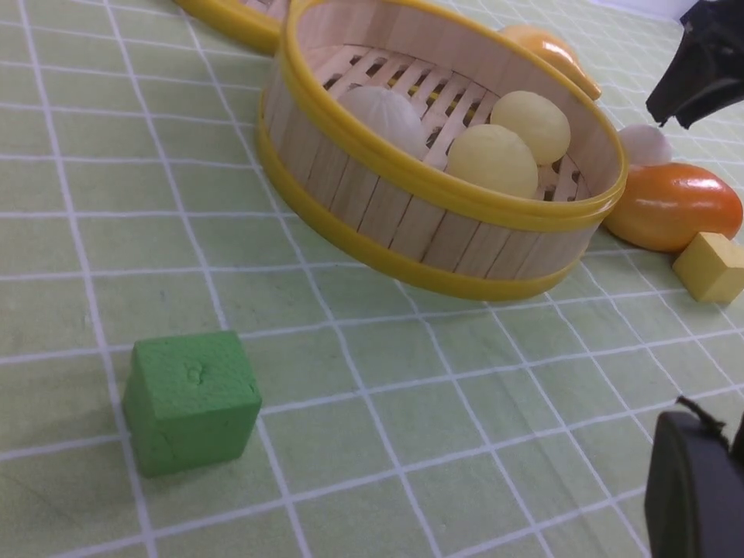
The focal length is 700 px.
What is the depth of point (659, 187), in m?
0.468
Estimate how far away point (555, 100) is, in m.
0.486
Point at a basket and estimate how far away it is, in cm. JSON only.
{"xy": [479, 245], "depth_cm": 35.1}
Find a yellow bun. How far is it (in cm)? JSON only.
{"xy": [490, 157], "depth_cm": 37.8}
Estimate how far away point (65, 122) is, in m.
0.345
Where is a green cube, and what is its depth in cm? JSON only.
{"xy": [193, 396], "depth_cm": 23.0}
